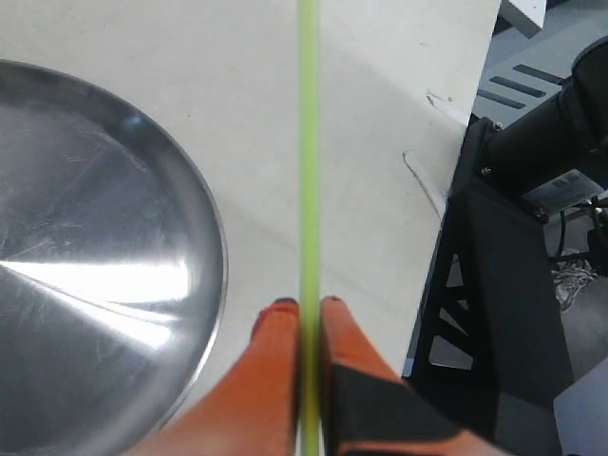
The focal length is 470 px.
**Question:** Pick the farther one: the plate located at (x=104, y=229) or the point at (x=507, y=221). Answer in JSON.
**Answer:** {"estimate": "point at (x=507, y=221)"}

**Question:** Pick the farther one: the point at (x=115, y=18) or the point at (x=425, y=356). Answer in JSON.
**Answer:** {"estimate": "point at (x=425, y=356)"}

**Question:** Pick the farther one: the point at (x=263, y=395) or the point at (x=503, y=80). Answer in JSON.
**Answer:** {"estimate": "point at (x=503, y=80)"}

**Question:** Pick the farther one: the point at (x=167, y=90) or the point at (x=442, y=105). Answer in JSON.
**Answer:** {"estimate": "point at (x=442, y=105)"}

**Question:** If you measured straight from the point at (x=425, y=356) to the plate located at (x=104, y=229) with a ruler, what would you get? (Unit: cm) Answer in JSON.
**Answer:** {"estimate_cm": 37.0}

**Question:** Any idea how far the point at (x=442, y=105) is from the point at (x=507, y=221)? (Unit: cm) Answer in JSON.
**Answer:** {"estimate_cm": 14.1}

